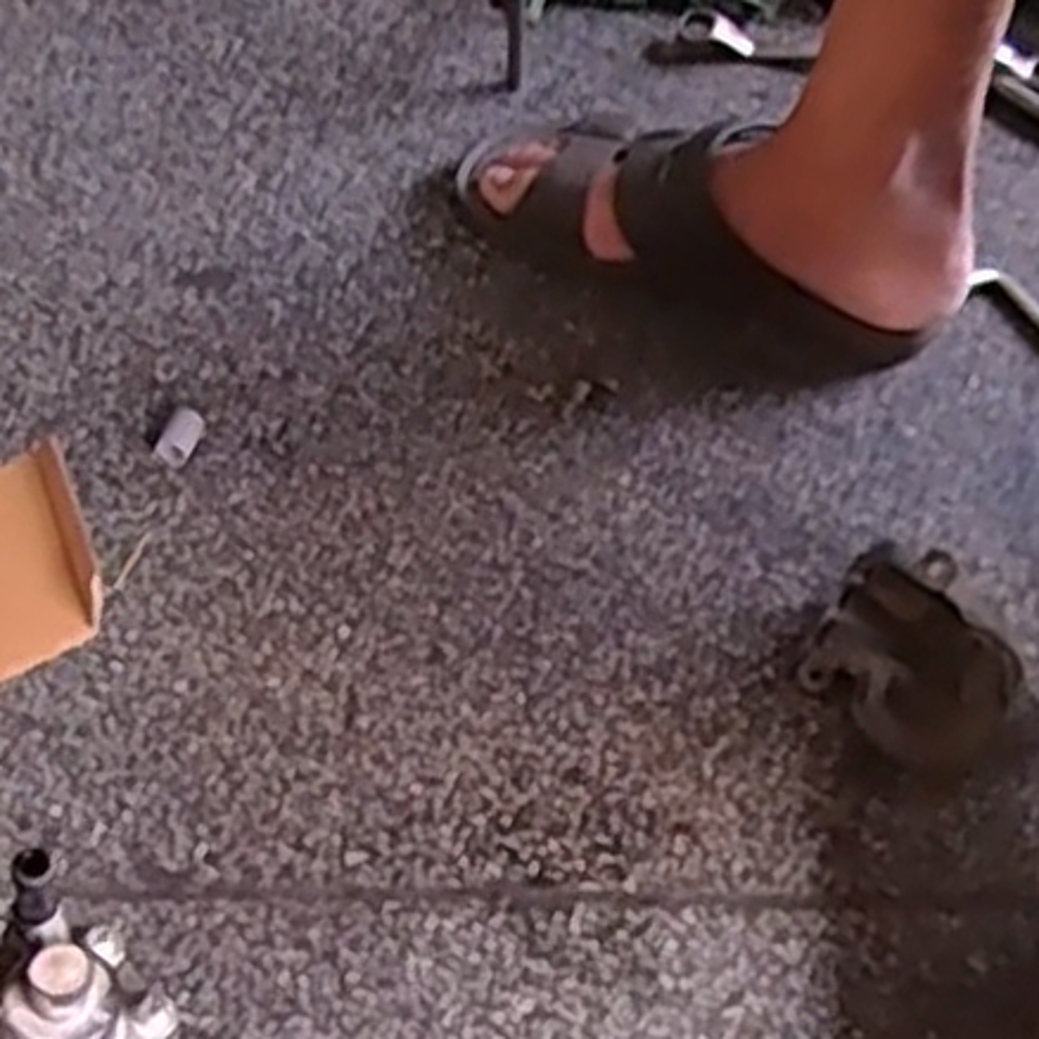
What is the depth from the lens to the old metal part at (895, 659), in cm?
71.7
